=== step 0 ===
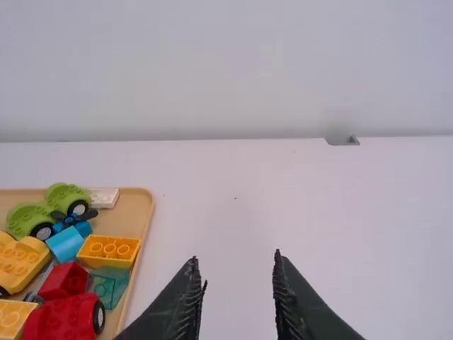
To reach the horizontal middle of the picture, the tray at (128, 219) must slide right.
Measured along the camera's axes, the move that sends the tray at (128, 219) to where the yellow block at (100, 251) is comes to 0.6 cm to the left, 2.3 cm down and 6.9 cm back.
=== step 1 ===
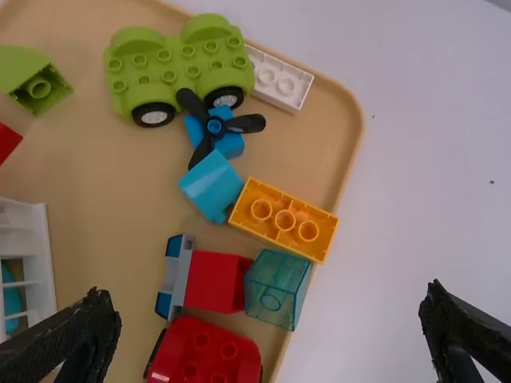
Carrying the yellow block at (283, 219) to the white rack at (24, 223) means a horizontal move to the left in the frame.
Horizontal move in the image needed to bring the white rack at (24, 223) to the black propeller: right.
